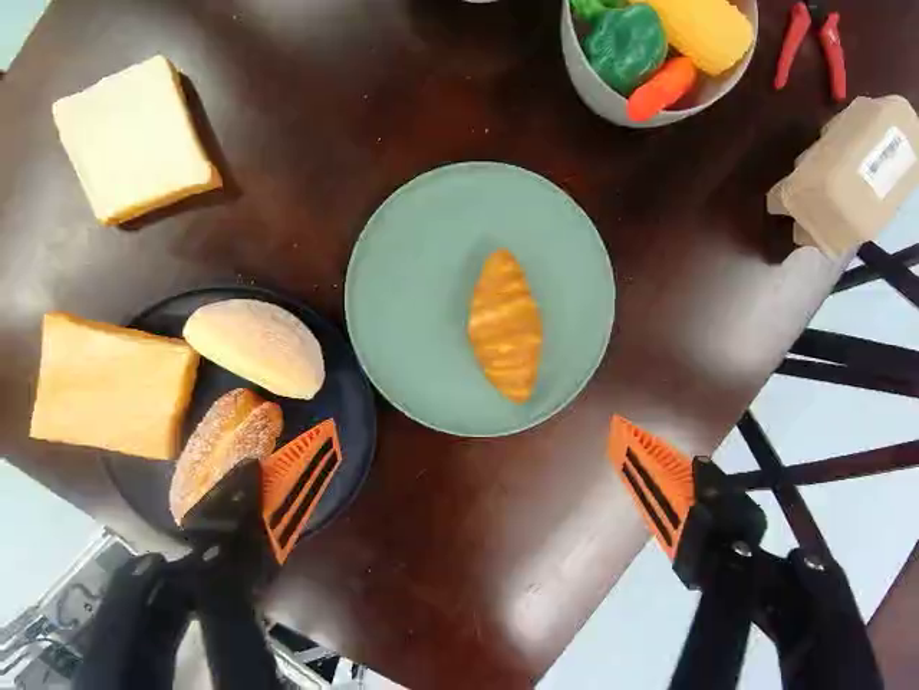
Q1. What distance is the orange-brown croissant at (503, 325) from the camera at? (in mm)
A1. Approx. 308 mm

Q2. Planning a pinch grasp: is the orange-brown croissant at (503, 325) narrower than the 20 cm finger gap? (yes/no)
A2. Yes

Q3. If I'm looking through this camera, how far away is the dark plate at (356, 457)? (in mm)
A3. Approx. 340 mm

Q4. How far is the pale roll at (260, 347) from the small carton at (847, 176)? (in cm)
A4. Approx. 50.9 cm

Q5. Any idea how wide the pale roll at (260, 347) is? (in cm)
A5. Approx. 6.5 cm

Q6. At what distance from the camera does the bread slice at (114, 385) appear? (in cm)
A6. Approx. 28.4 cm

